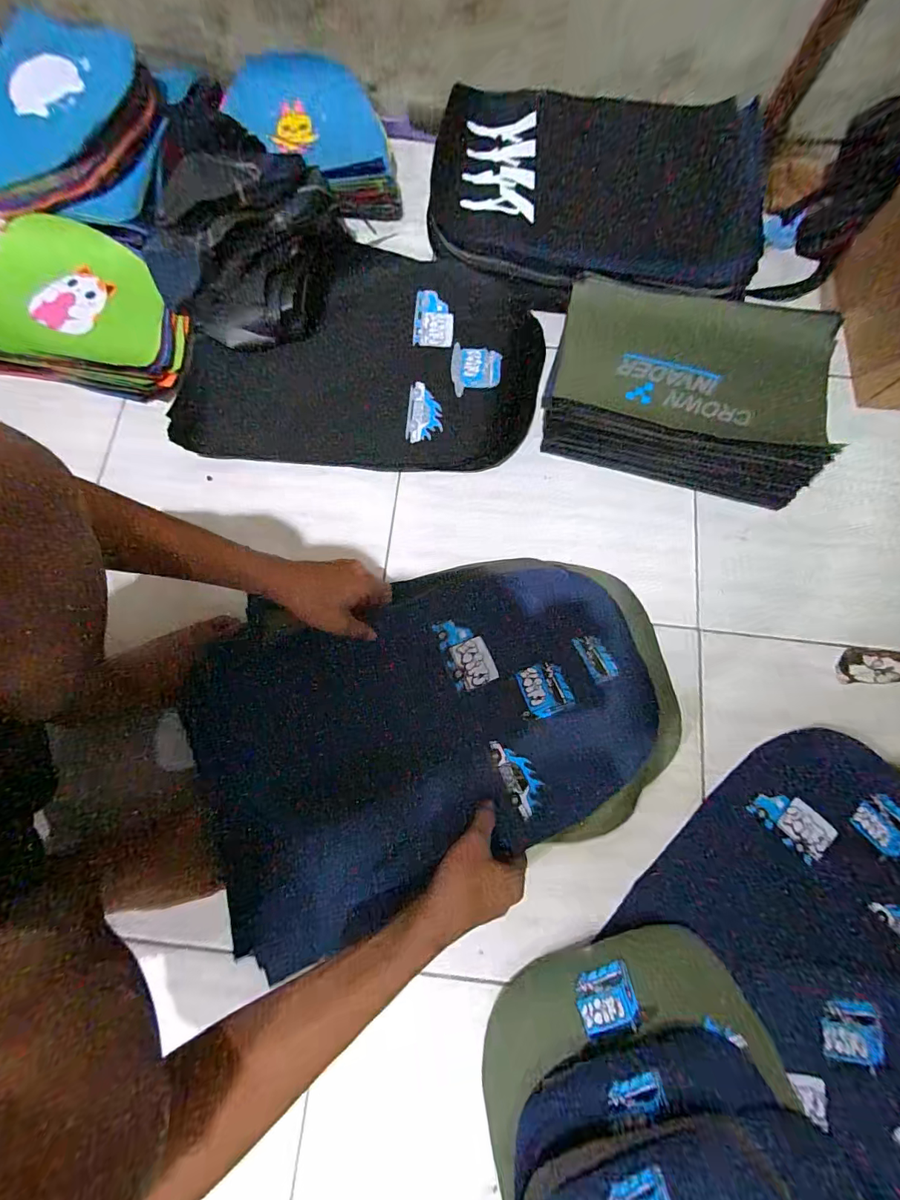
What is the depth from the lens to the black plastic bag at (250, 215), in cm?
59.4
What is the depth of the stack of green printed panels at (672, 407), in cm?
56.8
